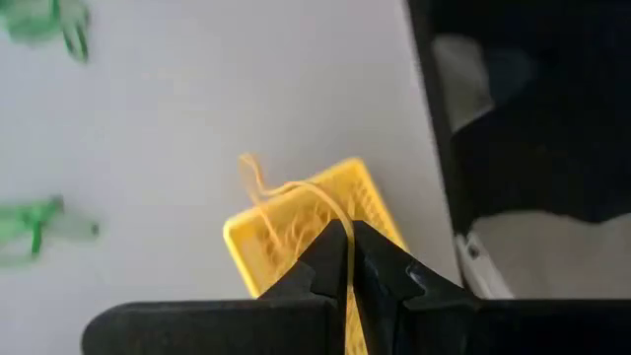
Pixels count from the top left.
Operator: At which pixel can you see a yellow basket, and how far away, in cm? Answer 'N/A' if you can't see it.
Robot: x=287, y=237, 25 cm
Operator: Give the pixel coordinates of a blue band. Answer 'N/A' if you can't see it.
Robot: N/A
